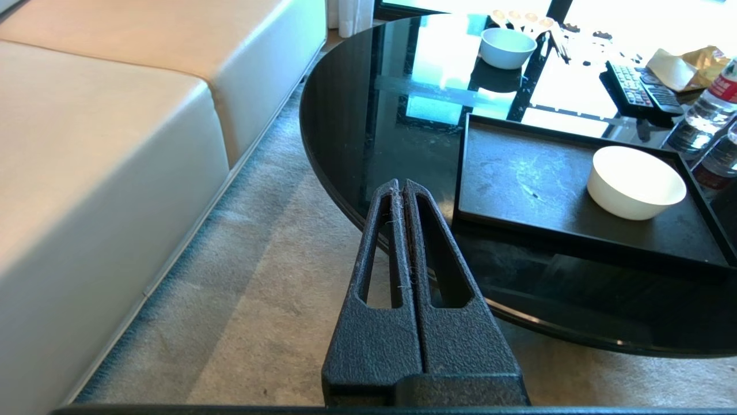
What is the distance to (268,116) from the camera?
1.14 metres

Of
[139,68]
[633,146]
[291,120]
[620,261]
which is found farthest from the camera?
[291,120]

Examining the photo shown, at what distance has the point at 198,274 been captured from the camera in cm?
93.0

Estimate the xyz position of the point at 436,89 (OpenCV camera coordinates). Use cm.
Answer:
(13.6, -24.9, 74.4)

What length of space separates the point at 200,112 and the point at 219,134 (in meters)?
0.11

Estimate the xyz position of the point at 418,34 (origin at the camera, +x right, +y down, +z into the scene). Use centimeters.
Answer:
(12.5, -44.3, 92.1)

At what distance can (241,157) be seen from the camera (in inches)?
40.35

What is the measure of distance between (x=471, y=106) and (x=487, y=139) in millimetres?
111

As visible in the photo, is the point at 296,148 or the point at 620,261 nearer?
the point at 620,261

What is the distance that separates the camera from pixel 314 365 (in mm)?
794

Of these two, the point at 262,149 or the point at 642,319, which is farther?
the point at 262,149

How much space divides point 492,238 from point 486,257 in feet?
0.12

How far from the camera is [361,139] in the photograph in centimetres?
61.1

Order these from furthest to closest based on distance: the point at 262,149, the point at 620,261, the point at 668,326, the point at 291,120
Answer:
the point at 291,120 > the point at 262,149 > the point at 620,261 > the point at 668,326

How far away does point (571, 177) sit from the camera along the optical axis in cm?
57.0

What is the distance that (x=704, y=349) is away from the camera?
39.6cm

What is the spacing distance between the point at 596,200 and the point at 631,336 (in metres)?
0.21

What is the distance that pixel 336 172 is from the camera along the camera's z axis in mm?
555

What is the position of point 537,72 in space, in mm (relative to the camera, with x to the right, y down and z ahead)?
(378, -316, 831)

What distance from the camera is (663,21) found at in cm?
176.9

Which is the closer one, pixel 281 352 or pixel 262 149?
pixel 281 352

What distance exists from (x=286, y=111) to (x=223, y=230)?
59.4 cm

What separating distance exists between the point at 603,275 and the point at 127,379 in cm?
86.0
